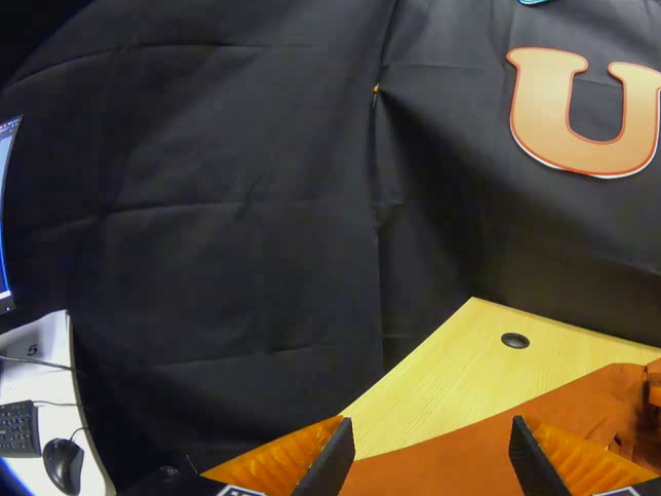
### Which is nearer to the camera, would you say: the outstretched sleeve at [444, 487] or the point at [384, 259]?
The outstretched sleeve at [444, 487].

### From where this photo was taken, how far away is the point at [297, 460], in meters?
0.101 meters.

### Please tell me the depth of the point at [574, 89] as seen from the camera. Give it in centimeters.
41.4 centimeters.

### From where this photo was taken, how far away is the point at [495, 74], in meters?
0.512 meters.

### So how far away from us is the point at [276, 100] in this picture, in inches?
23.8 inches.

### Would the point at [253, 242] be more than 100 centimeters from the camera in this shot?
No.

